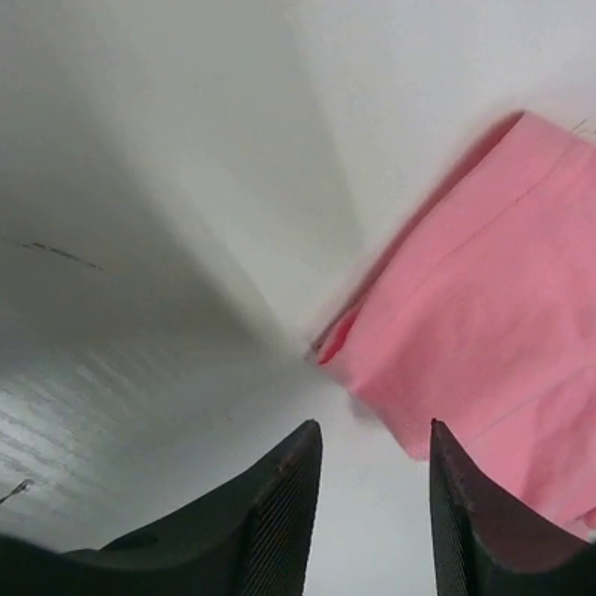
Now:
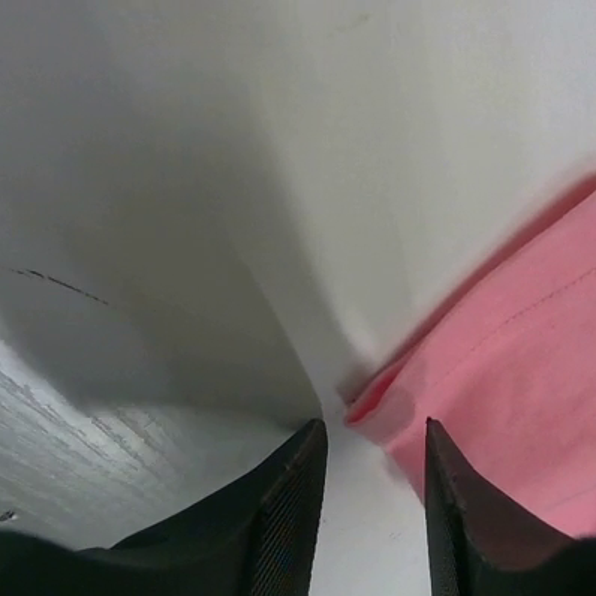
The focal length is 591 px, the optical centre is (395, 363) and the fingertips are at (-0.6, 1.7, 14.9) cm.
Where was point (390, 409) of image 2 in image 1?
[353, 350]
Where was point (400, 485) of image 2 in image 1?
[364, 425]
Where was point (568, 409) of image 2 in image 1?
[505, 330]
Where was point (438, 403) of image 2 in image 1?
[393, 340]
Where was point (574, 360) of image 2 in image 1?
[505, 286]
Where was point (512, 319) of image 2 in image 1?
[449, 255]
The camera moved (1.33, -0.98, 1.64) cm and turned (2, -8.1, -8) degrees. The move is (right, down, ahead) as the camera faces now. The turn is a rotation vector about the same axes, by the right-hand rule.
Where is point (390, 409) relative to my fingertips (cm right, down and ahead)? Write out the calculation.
Same point in image 1: (353, 350)
Lens distortion: small
Corrected for the turn = (353, 350) rotated by (-2, 8.1, 8) degrees = (437, 371)
Shift in x = 437 - 390 = 47 px
Pixels from centre = 437 - 395 = 42 px
Depth = (focal length × move right - pixels from centre × move ahead) / shift = (591 × 1.33 - 42 × 1.64) / 47 = (786.03 - 68.88) / 47 = 717.15 / 47 = 15.3 cm
Right of the camera = (x - centre x) × depth / focal length = (390 - 395) × 15.3 / 591 = -0.1 cm
Down from the camera = (y - centre y) × depth / focal length = (409 - 363) × 15.3 / 591 = 1.2 cm
From the fingertips = (right, down, depth) - fingertips = (-0.1, 1.2, 15.3) - (-0.6, 1.7, 14.9) = (0.5, -0.5, 0.4) cm
Between the fingers? maybe
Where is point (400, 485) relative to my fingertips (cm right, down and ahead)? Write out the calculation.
Same point in image 1: (364, 425)
Lens distortion: small
Corrected for the turn = (364, 425) rotated by (-2, 8.1, 8) degrees = (438, 447)
Shift in x = 438 - 400 = 38 px
Pixels from centre = 438 - 395 = 43 px
Depth = (focal length × move right - pixels from centre × move ahead) / shift = (591 × 1.33 - 43 × 1.64) / 38 = (786.03 - 70.52) / 38 = 715.51 / 38 = 18.8 cm
Right of the camera = (x - centre x) × depth / focal length = (400 - 395) × 18.8 / 591 = 0.2 cm
Down from the camera = (y - centre y) × depth / focal length = (485 - 363) × 18.8 / 591 = 3.9 cm
From the fingertips = (right, down, depth) - fingertips = (0.2, 3.9, 18.8) - (-0.6, 1.7, 14.9) = (0.8, 2.2, 3.9) cm
Between the fingers? no
